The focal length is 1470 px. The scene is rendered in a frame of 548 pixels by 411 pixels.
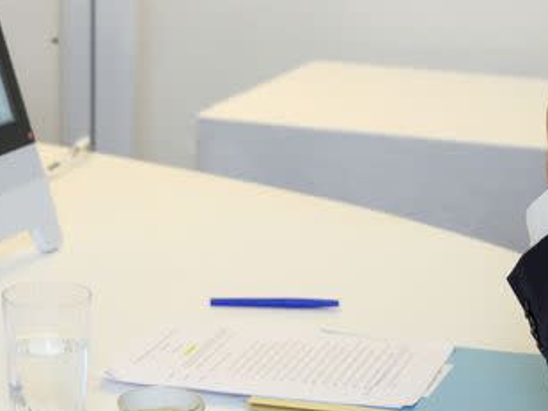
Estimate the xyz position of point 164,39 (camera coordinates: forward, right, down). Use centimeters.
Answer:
(391, -29, -44)

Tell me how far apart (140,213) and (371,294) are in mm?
430

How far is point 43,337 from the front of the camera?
123 centimetres

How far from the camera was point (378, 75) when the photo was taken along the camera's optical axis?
3250 millimetres

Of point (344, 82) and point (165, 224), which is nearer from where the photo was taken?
point (165, 224)

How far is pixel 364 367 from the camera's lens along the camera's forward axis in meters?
1.36

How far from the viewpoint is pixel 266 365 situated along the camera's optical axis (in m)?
1.36

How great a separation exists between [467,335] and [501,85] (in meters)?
1.76

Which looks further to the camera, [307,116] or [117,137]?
[117,137]

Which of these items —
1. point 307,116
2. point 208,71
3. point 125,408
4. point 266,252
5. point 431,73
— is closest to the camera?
point 125,408

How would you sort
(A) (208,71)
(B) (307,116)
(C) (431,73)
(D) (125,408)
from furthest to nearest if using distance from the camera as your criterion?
(A) (208,71), (C) (431,73), (B) (307,116), (D) (125,408)

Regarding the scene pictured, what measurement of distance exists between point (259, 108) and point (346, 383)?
1463 mm

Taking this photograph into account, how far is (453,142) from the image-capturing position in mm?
2512

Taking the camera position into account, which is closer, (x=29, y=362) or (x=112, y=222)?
(x=29, y=362)

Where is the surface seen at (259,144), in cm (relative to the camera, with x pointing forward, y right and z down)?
(262, -3, -11)

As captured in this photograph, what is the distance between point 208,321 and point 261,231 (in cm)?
36

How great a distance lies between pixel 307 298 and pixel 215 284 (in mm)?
113

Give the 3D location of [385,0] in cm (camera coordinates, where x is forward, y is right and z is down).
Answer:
(360, 28, -51)

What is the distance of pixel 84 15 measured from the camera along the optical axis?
3834 millimetres

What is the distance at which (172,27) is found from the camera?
3888 millimetres

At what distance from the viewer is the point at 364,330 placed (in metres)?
1.48

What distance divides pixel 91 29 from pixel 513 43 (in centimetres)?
112

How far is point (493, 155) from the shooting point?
2488 millimetres
